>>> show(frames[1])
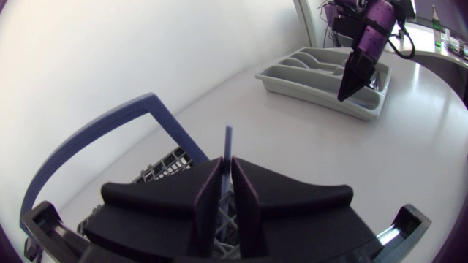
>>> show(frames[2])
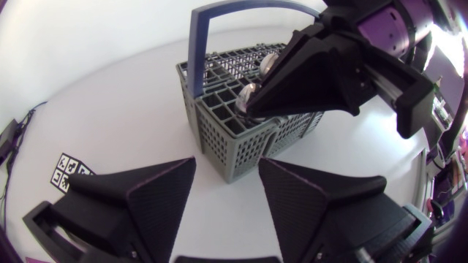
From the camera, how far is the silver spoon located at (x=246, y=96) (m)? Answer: 0.137 m
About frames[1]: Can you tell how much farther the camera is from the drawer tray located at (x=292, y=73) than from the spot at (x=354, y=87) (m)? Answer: 0.239 m
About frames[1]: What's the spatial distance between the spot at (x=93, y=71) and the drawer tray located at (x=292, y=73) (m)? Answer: 0.634 m
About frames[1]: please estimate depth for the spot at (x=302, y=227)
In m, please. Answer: 0.035 m
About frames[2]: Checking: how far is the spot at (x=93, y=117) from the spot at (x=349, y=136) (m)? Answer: 0.583 m
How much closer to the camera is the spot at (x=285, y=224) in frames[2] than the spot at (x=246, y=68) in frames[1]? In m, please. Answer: 0.711 m
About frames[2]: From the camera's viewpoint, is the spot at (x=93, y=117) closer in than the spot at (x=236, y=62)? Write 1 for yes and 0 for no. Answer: 0
